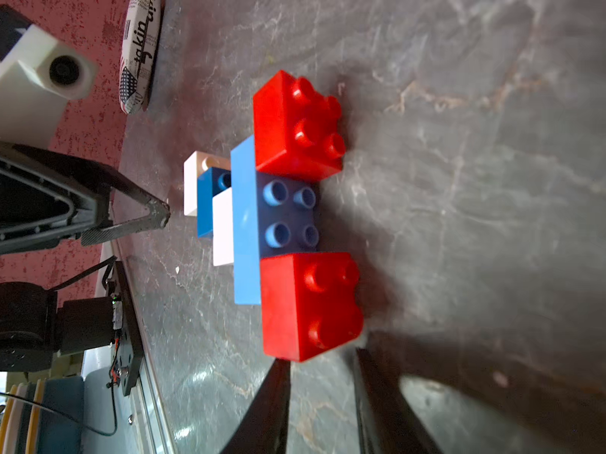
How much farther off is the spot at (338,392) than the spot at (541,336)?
Approximately 4.5 cm
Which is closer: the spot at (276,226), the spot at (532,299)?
The spot at (532,299)
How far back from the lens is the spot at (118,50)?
Approximately 49.8 cm
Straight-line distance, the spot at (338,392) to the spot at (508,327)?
Approximately 6.9 cm
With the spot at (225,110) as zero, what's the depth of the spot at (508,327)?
Approximately -13.4 cm
